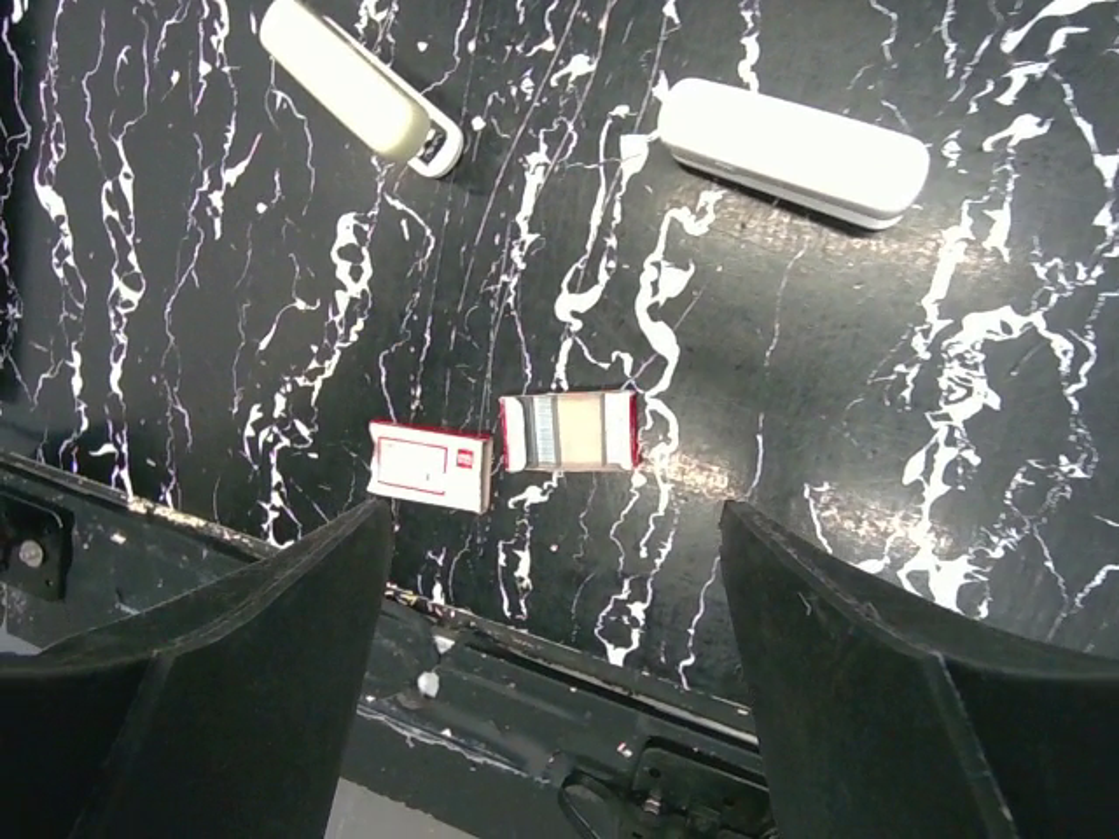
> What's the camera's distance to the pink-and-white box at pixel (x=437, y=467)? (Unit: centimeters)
36.2 centimeters
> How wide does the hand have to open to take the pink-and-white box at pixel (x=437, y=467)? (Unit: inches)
1.5 inches
